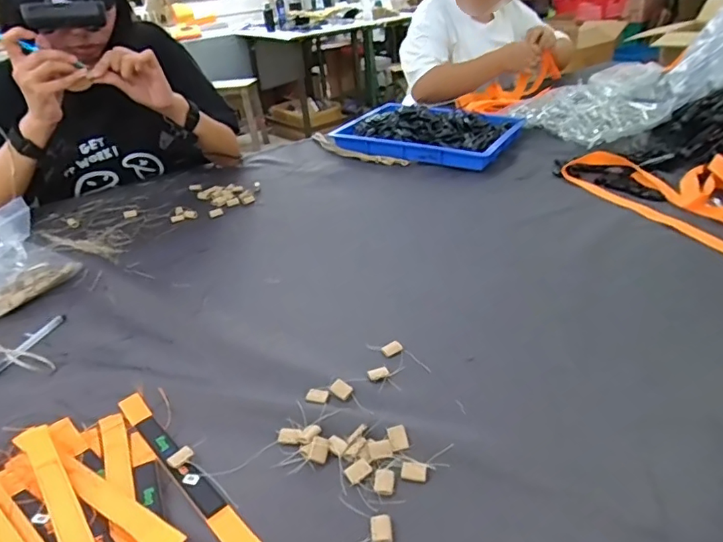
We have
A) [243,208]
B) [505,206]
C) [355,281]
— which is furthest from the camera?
[243,208]

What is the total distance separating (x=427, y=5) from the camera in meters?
1.37

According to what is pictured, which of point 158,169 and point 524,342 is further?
point 158,169

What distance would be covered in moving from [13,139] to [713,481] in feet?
3.09

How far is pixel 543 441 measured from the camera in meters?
0.43

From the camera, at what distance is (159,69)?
2.533 feet

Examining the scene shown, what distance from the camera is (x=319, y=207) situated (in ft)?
2.73

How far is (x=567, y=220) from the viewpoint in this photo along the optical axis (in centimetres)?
73.9

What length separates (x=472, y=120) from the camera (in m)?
1.07

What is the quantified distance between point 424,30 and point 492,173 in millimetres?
611

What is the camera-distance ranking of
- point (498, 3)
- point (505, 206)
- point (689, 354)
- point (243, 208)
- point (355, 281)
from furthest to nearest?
point (498, 3)
point (243, 208)
point (505, 206)
point (355, 281)
point (689, 354)

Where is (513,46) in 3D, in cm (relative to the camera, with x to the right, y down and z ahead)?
(39.1, -57.7, 132.6)

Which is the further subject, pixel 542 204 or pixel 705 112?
pixel 705 112

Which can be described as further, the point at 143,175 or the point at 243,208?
the point at 143,175

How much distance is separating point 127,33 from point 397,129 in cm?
51.8

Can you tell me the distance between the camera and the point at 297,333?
580 mm

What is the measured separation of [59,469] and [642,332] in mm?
568

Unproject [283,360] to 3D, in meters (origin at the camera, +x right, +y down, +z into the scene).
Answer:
(-0.082, 0.094, 0.541)

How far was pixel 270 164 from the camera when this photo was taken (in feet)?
3.44

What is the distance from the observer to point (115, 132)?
3.043ft

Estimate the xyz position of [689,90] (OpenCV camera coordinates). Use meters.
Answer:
(0.664, -0.365, 1.044)

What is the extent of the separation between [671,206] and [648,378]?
402 millimetres

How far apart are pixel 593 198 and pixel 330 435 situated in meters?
0.61
